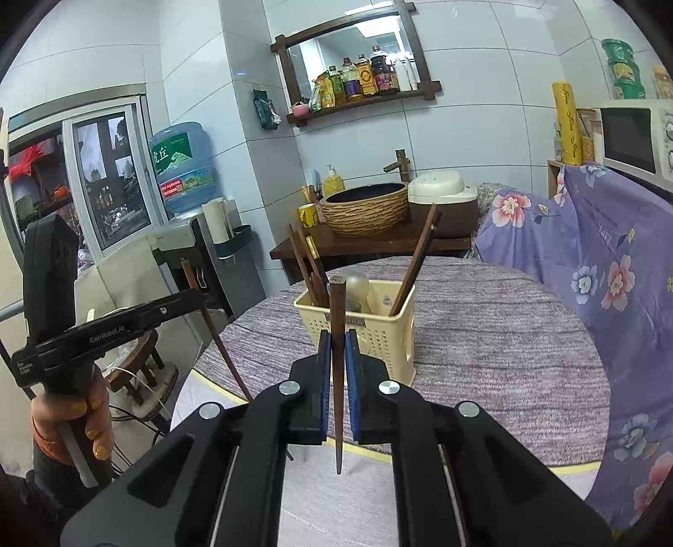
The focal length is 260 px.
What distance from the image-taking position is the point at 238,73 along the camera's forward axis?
82.5cm

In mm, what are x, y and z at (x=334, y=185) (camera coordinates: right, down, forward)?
(-13, -430, 1249)

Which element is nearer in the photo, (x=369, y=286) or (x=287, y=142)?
(x=369, y=286)

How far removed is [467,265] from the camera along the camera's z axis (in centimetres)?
59.2

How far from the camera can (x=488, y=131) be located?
91.2 centimetres

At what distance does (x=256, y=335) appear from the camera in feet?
1.80

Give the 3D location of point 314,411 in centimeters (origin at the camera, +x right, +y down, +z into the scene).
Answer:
(-0.7, 4.2, 6.9)

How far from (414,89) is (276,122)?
628 mm

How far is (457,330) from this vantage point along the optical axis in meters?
0.41

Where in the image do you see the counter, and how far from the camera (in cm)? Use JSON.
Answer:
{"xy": [504, 336], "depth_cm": 36.2}

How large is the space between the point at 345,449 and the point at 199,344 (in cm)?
123.2

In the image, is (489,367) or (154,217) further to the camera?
(154,217)

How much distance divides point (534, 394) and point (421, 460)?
33.9 cm

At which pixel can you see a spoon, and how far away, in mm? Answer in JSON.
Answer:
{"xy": [358, 286], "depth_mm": 329}

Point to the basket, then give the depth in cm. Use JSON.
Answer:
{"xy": [378, 336], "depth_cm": 28.1}

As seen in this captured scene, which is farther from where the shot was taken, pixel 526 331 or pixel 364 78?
pixel 364 78

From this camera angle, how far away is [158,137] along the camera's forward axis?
769 millimetres

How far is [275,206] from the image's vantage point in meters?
1.12

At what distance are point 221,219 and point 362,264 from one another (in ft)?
1.88

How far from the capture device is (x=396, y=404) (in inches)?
2.77
